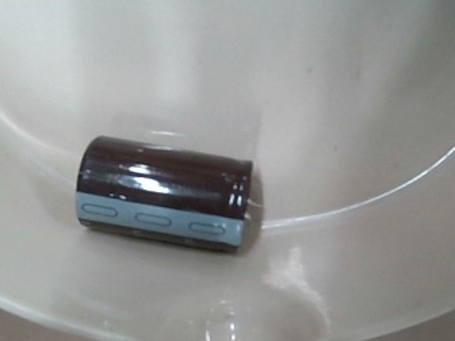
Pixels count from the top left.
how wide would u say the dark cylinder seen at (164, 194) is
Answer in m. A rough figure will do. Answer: approx. 0.03 m
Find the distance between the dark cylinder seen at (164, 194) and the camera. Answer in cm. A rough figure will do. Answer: approx. 17 cm
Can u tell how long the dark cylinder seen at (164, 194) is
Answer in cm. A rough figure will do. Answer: approx. 6 cm
